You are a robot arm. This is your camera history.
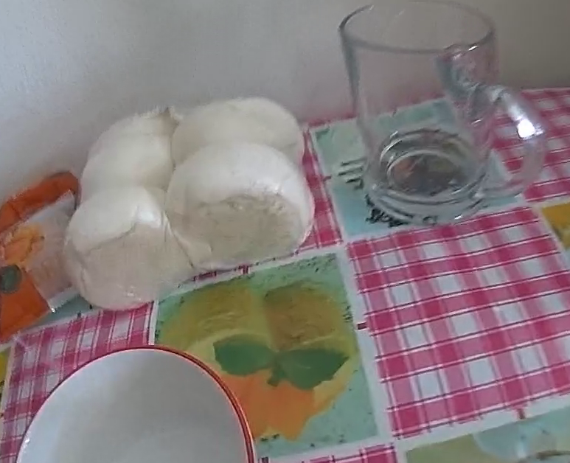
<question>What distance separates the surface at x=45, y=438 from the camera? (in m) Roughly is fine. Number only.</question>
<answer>0.16</answer>
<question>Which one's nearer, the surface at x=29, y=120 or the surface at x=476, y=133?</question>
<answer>surface at x=476, y=133</answer>
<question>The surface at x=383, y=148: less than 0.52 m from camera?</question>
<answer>Yes.</answer>
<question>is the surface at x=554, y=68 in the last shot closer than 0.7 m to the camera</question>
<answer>Yes.</answer>
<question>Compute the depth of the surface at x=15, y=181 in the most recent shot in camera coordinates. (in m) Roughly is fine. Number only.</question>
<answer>0.39</answer>
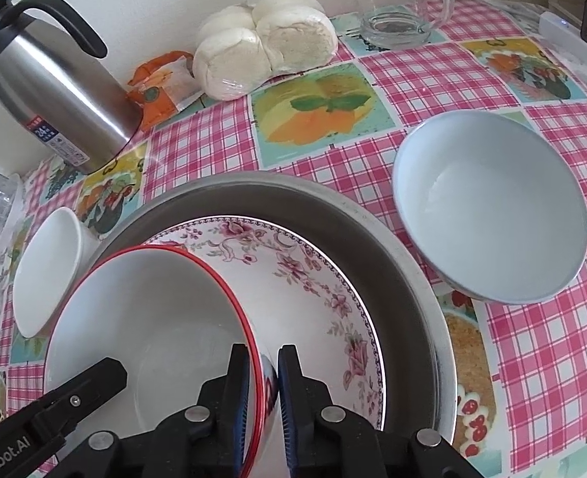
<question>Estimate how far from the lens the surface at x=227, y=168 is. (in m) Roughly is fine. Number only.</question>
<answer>0.26</answer>
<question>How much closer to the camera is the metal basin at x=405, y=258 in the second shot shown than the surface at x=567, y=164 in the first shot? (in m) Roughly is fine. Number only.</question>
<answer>0.15</answer>
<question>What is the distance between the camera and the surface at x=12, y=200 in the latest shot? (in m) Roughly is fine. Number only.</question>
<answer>0.41</answer>
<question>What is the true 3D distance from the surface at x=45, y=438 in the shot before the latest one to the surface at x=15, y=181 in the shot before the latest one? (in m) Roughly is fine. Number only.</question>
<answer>0.31</answer>
